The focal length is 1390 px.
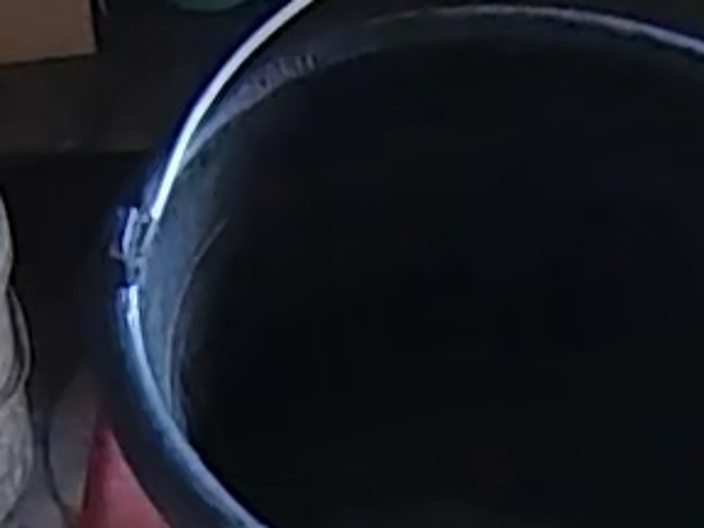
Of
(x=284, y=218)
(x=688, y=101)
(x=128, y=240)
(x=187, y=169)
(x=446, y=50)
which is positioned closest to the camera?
(x=128, y=240)

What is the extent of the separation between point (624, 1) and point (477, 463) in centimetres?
31.3

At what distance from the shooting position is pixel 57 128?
138.6 centimetres

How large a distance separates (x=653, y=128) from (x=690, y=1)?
103mm

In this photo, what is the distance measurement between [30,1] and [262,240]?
752 mm

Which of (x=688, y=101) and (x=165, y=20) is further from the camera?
(x=165, y=20)

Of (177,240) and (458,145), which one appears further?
(458,145)

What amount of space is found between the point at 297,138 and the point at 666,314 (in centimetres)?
21.2

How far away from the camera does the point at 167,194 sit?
46.8 centimetres

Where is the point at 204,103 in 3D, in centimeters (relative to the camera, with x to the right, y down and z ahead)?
(-5.1, -5.5, 47.5)

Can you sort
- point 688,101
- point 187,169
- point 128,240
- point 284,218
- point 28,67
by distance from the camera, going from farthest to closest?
point 28,67
point 284,218
point 688,101
point 187,169
point 128,240

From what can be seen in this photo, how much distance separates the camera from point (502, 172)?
640 millimetres

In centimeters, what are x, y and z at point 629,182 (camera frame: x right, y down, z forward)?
(12.6, -3.7, 64.3)

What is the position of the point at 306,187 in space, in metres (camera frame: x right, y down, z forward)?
(-0.021, -0.036, 0.643)

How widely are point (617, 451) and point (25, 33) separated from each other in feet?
2.676

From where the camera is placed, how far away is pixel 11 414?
4.281ft

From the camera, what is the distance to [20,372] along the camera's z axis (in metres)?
1.333

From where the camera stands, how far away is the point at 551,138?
0.621 metres

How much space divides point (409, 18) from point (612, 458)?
323 mm

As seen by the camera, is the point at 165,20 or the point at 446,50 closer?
the point at 446,50

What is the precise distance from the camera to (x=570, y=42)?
1.775ft

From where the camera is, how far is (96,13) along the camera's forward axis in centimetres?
134.3

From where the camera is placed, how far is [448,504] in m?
0.775
